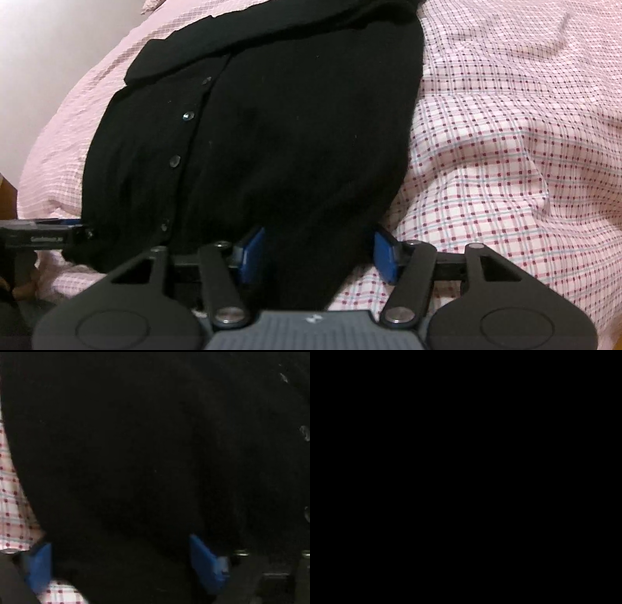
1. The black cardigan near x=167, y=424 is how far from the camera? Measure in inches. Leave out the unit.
5.9
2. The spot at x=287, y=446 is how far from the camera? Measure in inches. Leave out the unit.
6.9
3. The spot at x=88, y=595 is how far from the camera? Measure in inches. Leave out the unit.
4.6
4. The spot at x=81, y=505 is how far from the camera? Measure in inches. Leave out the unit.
5.1
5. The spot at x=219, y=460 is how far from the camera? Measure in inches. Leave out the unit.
5.8
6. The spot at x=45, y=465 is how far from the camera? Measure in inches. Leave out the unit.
5.1
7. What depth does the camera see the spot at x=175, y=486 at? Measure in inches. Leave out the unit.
5.5
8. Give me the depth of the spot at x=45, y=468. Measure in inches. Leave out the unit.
5.1
